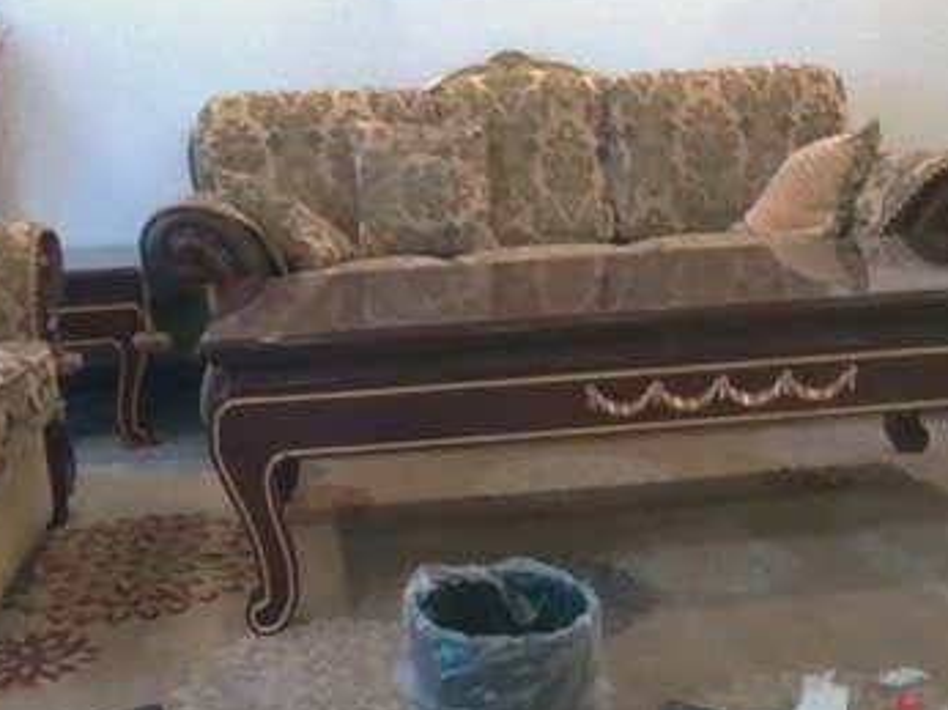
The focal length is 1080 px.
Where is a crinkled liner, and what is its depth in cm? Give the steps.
Location: (478, 689)
Edges: (409, 653), (598, 653)
Apparent span = 598 - 409 = 189 px
True span ≈ 21.3 cm
Distance from the camera = focal length * true span / apparent span = 1080 * 21.3 / 189 = 121.7 cm
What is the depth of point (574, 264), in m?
2.40
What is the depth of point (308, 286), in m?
2.36
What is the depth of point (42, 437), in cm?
232.5
